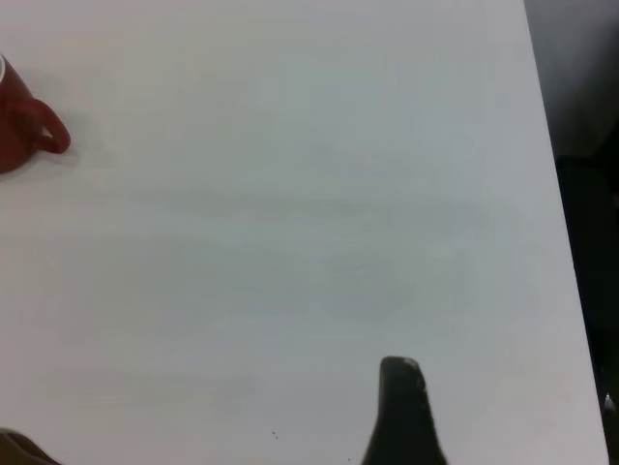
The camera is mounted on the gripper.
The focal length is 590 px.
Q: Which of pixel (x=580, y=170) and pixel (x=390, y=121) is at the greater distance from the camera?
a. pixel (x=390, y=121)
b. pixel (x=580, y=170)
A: b.
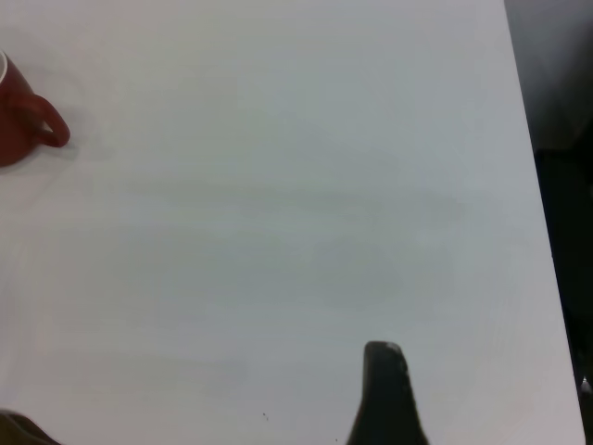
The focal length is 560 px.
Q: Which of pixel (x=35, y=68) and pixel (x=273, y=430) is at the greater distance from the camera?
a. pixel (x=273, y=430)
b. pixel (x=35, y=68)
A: b.
